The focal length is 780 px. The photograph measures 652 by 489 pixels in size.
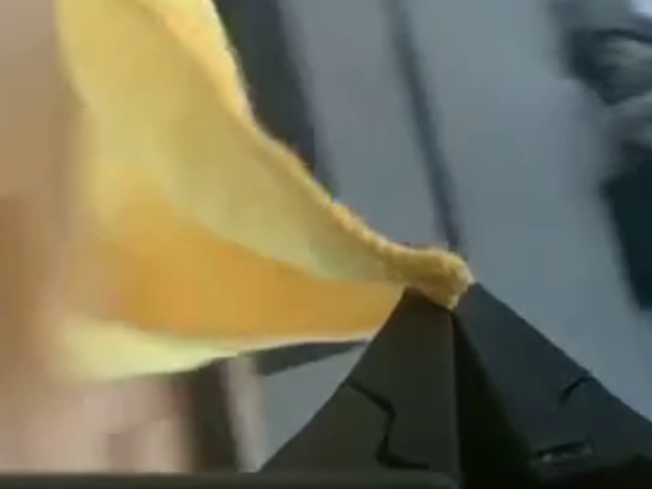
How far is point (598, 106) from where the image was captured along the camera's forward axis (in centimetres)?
283.6

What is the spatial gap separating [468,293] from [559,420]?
0.04 meters

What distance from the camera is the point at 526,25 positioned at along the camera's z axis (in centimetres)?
263.2

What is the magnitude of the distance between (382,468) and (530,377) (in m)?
0.02

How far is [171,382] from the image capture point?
41.1 cm

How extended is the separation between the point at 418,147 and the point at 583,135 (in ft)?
3.07

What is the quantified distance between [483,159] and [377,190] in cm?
48.7

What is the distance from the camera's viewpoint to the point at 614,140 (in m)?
2.85

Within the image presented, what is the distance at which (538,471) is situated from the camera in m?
0.06

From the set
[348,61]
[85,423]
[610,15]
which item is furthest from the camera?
[610,15]

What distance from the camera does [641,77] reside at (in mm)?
2916

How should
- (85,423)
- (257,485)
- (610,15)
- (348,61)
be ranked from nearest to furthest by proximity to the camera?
(257,485)
(85,423)
(348,61)
(610,15)

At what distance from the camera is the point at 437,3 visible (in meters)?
2.29

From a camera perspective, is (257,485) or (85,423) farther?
(85,423)

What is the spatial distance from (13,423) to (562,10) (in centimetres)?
286.9

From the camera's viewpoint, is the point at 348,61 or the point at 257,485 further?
the point at 348,61

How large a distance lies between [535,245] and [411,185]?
53.4 cm

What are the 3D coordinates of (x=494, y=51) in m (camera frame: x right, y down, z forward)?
(0.545, -0.622, 2.449)

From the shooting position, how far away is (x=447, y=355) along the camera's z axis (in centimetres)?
8.4

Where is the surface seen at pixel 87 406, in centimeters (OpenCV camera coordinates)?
(-11.2, 7.5, 37.7)

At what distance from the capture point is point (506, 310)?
95 mm

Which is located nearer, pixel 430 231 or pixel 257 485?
pixel 257 485

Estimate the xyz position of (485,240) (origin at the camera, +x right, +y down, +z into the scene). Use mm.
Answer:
(439, -12, 2133)
